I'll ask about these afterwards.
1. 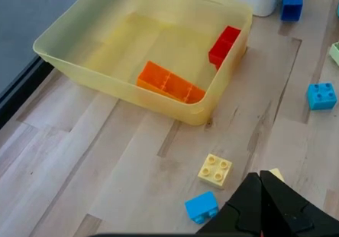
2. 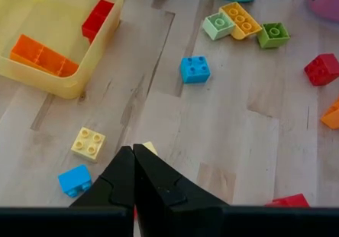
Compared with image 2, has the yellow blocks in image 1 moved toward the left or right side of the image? right
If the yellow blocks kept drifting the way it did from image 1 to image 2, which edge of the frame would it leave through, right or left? left
